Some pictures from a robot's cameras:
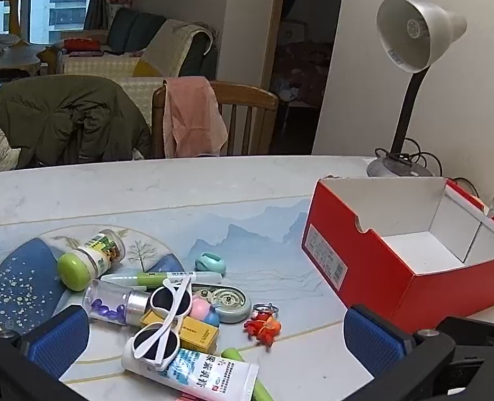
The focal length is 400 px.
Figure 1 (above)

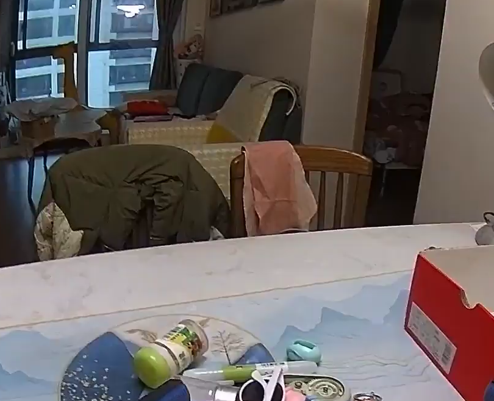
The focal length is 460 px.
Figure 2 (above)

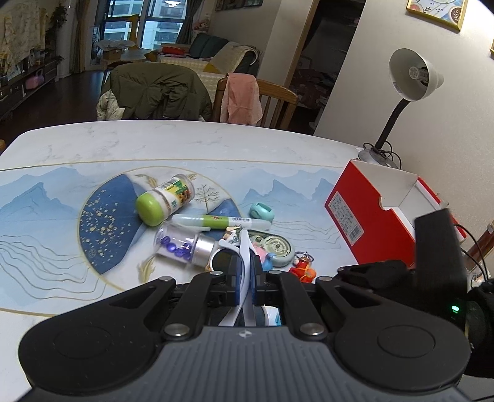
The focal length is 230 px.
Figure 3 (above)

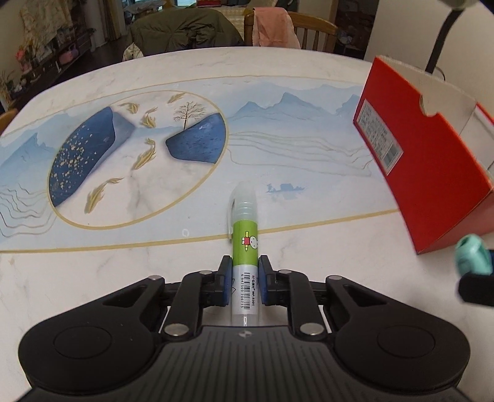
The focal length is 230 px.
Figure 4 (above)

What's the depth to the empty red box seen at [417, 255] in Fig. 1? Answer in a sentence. The range from the camera to the empty red box seen at [417, 255] in Fig. 1 is 0.599 m.
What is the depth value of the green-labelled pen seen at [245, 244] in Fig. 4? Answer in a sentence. The distance from the camera to the green-labelled pen seen at [245, 244] in Fig. 4 is 0.153 m.
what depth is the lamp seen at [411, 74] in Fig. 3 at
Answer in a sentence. From the lens, the lamp seen at [411, 74] in Fig. 3 is about 0.408 m away.
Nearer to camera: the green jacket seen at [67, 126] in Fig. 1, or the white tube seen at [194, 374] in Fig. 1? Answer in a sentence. From the camera's viewpoint, the closer of the green jacket seen at [67, 126] in Fig. 1 and the white tube seen at [194, 374] in Fig. 1 is the white tube.
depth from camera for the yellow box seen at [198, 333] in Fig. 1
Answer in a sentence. The z-distance from the camera to the yellow box seen at [198, 333] in Fig. 1 is 0.360 m.
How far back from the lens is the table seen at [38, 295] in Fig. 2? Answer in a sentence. As far as I can tell, the table seen at [38, 295] in Fig. 2 is 0.617 m from the camera.
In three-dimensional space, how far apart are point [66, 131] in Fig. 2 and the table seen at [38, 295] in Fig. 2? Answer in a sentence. The real-world distance between point [66, 131] in Fig. 2 and the table seen at [38, 295] in Fig. 2 is approximately 3.158 m.
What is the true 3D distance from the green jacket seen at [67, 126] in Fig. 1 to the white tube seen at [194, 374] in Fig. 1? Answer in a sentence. Between the green jacket seen at [67, 126] in Fig. 1 and the white tube seen at [194, 374] in Fig. 1, the distance is 1.153 m.
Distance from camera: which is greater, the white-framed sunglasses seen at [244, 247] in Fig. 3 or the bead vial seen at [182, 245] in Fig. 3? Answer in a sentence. Out of the white-framed sunglasses seen at [244, 247] in Fig. 3 and the bead vial seen at [182, 245] in Fig. 3, the one further from the camera is the bead vial.
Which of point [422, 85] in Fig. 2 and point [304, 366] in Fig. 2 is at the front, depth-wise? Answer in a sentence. Depth-wise, of point [422, 85] in Fig. 2 and point [304, 366] in Fig. 2, the nearer is point [304, 366] in Fig. 2.
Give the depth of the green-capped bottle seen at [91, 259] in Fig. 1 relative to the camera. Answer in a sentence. The photo places the green-capped bottle seen at [91, 259] in Fig. 1 at a depth of 0.418 m.
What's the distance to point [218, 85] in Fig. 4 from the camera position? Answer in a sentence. The distance between the lens and point [218, 85] in Fig. 4 is 0.328 m.
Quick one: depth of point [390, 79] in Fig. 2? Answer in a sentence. Seen from the camera, point [390, 79] in Fig. 2 lies at a depth of 5.147 m.
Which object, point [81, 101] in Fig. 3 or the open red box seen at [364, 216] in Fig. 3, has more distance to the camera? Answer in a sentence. Between point [81, 101] in Fig. 3 and the open red box seen at [364, 216] in Fig. 3, the one lying at greater depth is point [81, 101] in Fig. 3.
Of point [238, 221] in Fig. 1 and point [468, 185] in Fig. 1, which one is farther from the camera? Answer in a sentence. In terms of distance to the camera, between point [468, 185] in Fig. 1 and point [238, 221] in Fig. 1 the larger belongs to point [468, 185] in Fig. 1.
